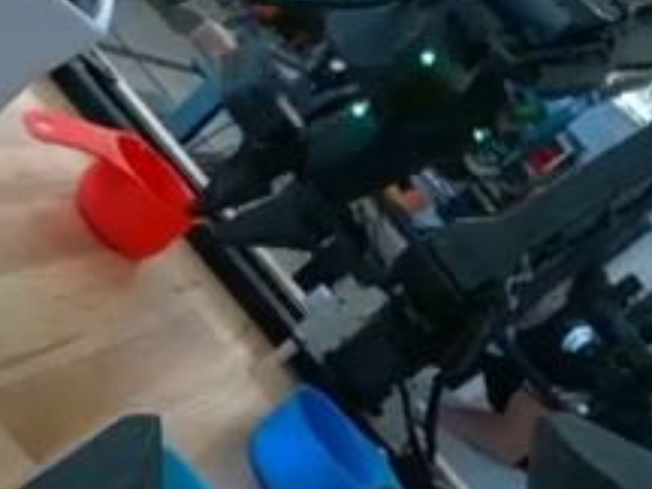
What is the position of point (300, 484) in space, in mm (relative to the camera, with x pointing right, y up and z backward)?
(-16, -139, -560)

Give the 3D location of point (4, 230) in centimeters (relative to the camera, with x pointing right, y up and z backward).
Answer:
(-17.5, 0.7, -52.3)

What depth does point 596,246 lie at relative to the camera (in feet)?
2.461

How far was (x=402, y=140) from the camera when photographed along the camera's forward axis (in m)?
0.583

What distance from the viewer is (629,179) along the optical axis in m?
0.729

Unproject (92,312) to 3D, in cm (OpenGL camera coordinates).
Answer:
(-13.2, -3.8, -54.1)

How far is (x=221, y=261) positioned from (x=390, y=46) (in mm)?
297

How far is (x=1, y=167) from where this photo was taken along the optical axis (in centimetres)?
57.8

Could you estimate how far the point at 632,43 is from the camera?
0.597 m

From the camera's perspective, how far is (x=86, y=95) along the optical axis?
2.644ft

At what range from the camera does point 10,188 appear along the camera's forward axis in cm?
56.9

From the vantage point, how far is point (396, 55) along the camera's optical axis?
1.707ft

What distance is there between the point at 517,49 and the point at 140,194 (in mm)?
248

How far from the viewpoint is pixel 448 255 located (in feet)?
2.400
